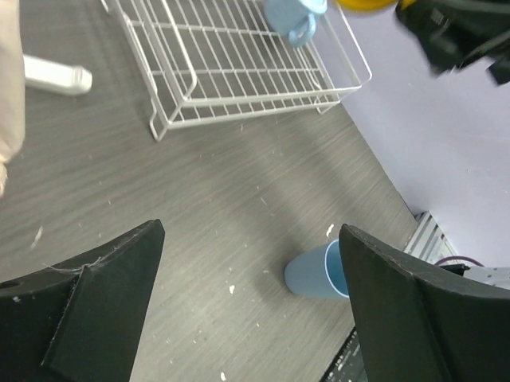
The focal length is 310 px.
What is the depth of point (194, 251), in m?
0.42
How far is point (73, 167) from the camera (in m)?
0.37
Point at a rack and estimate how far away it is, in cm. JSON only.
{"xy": [215, 65], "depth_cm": 56.4}
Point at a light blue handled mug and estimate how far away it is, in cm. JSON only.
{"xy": [291, 17], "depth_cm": 59.8}
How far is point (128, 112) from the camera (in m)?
0.44
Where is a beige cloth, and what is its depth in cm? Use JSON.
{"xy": [14, 79], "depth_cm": 18.8}
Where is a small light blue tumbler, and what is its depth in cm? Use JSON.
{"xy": [314, 274], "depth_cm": 42.0}
